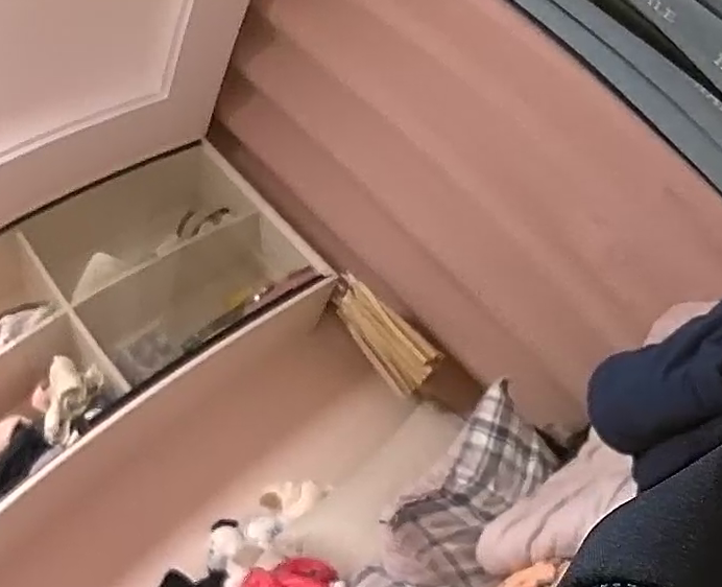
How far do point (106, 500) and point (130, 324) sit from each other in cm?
53.2

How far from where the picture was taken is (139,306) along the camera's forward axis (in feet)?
6.452

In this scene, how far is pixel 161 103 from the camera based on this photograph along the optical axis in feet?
6.949

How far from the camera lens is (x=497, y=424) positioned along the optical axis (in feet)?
5.265

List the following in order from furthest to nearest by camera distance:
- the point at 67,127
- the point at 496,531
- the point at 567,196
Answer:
the point at 67,127 > the point at 567,196 > the point at 496,531

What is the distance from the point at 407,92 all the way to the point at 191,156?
0.982 meters

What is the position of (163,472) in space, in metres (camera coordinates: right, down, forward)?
(-0.605, 0.485, 1.810)

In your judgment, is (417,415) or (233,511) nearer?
(233,511)

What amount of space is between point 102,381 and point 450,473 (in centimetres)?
99.1

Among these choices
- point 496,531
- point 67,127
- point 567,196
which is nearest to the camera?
point 496,531

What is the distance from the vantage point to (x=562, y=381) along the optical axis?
1826mm

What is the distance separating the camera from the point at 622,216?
5.032 ft

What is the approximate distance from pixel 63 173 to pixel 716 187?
1.915m

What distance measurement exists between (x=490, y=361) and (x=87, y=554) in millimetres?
1338

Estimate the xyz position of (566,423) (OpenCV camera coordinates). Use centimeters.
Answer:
(61.8, 38.8, 185.0)

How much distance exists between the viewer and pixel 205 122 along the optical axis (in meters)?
2.382

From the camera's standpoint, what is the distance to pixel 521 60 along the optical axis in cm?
154.5

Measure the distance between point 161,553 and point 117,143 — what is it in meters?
1.317

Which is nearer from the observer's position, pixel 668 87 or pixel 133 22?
pixel 668 87

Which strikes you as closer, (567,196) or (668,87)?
(668,87)

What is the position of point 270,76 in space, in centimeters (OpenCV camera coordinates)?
(-34.3, -75.2, 214.5)

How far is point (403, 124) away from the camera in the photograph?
186.2 centimetres

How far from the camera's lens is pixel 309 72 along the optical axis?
6.656ft
